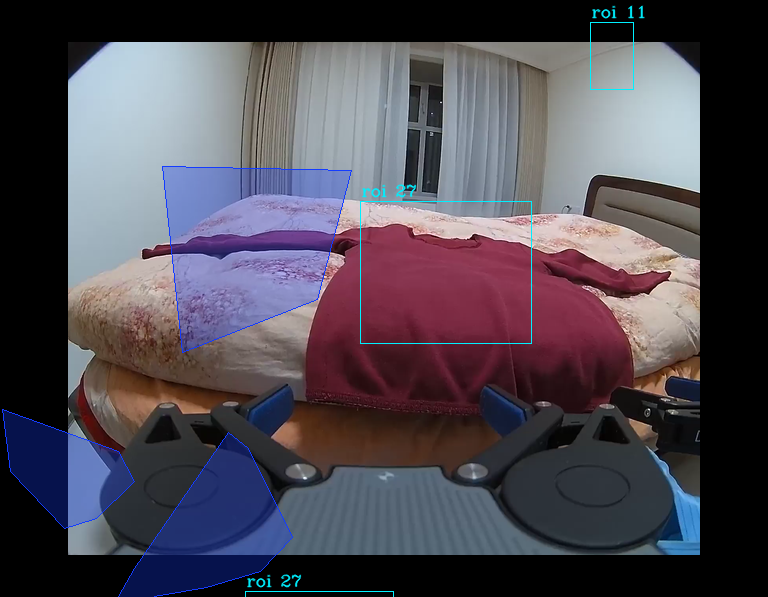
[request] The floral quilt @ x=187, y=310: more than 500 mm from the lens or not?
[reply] No
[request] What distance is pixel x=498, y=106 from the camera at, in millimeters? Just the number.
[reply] 2354
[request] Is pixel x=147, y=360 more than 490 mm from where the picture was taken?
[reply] No
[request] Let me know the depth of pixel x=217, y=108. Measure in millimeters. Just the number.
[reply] 1644
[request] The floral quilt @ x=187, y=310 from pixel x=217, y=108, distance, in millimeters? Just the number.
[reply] 2493
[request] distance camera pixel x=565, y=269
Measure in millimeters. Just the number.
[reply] 486
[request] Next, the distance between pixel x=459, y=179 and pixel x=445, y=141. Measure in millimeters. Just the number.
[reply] 427
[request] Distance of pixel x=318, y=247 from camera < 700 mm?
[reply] Yes
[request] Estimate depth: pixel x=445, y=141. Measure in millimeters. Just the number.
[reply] 2531
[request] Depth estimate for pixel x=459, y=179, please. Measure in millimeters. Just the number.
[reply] 2702
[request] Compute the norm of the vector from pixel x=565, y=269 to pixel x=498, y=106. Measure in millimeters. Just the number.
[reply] 2948
